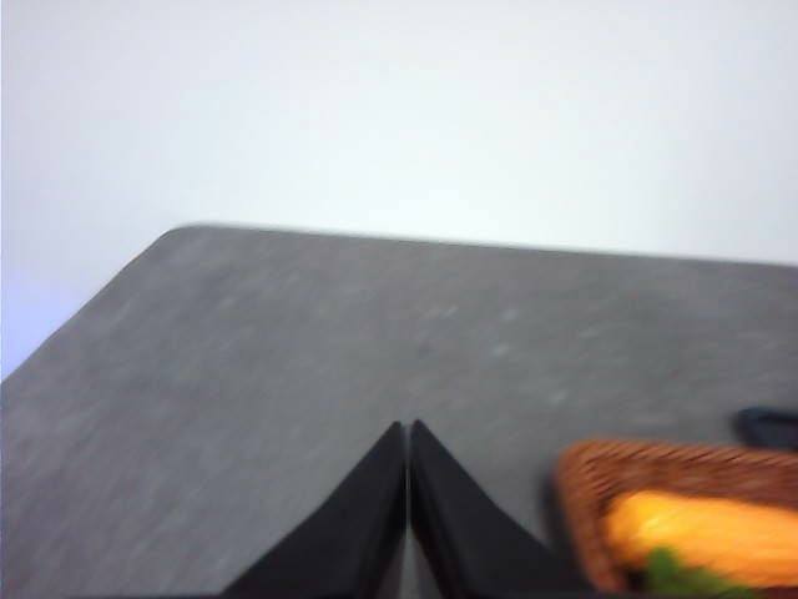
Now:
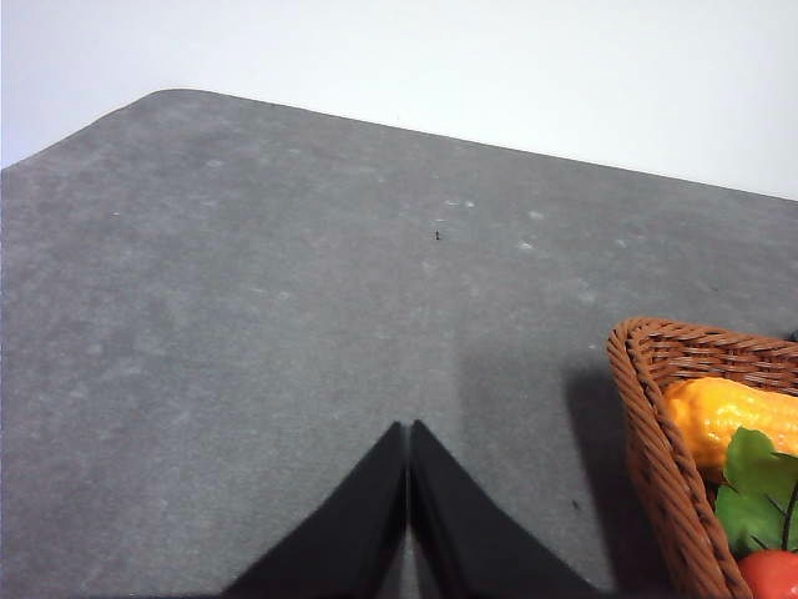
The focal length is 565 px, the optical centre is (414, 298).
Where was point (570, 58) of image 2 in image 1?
[528, 165]
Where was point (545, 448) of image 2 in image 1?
hidden
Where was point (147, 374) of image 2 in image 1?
[189, 526]
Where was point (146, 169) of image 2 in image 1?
[169, 317]
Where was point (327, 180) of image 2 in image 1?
[324, 304]
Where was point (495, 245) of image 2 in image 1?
[474, 352]
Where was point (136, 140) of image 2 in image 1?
[157, 287]
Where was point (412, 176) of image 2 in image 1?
[398, 289]
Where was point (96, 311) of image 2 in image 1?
[142, 469]
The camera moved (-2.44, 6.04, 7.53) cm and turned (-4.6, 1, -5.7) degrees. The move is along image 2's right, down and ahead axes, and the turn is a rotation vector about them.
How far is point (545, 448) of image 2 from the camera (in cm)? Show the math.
In image 1: hidden, so can't triangulate
Estimated depth ≈ 29.8 cm
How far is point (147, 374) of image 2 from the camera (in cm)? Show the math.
In image 1: (189, 526)
Lens distortion: small
Without the rotation = (189, 526) rotated by (4.6, -1, 5.7) degrees = (165, 453)
Disparity in y = 453 - 374 = 79 px
Pixels from centre = 453 - 298 = 155 px
Depth = (focal length * move down - pixels from centre * move ahead) / disparity = (565 * 6.04 - 155 * 7.53) / 79 = (3412.6 - 1167.15) / 79 = 2245.45 / 79 = 28.4 cm
